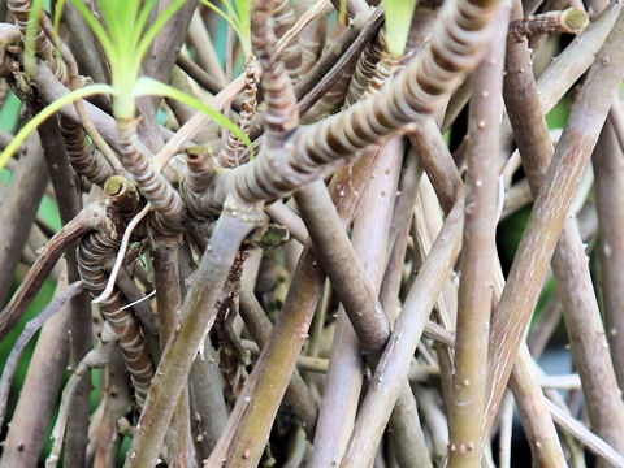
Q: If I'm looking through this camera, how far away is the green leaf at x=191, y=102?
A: 1.629 metres.
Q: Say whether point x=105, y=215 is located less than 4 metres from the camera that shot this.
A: Yes.
